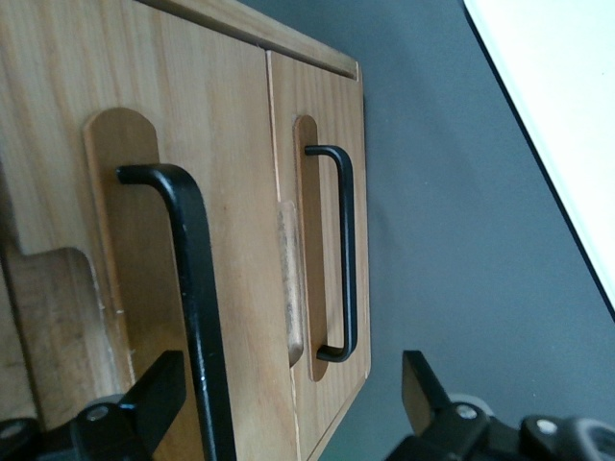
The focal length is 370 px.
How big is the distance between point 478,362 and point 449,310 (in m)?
0.061

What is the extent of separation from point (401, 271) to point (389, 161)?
0.117 m

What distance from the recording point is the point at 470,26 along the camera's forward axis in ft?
1.039

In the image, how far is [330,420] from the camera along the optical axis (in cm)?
34.3

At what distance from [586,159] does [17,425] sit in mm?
375

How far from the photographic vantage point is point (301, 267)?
28.1 cm

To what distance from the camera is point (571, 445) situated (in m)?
0.082

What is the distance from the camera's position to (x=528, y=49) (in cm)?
29.9

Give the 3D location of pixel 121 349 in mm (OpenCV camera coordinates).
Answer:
(-75, 47, 145)

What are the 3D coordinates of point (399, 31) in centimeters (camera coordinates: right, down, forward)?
(8.2, -18.8, 34.6)

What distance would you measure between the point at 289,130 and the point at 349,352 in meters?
0.176

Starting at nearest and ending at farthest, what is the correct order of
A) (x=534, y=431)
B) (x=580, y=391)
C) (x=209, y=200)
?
(x=534, y=431), (x=209, y=200), (x=580, y=391)

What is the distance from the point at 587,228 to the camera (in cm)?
30.5

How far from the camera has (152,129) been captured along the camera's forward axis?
6.16 inches

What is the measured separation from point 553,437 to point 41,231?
6.17 inches

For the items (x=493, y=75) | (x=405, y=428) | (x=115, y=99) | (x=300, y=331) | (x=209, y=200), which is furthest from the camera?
(x=405, y=428)

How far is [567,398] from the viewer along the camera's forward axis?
0.345 metres

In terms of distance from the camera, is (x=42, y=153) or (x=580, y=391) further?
(x=580, y=391)

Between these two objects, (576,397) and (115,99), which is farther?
(576,397)

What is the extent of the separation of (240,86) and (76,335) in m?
0.149

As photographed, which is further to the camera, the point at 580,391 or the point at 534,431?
the point at 580,391

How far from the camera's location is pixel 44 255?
12.4 cm

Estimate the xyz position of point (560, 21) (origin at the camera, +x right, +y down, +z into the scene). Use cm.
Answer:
(19.4, -16.3, 28.6)
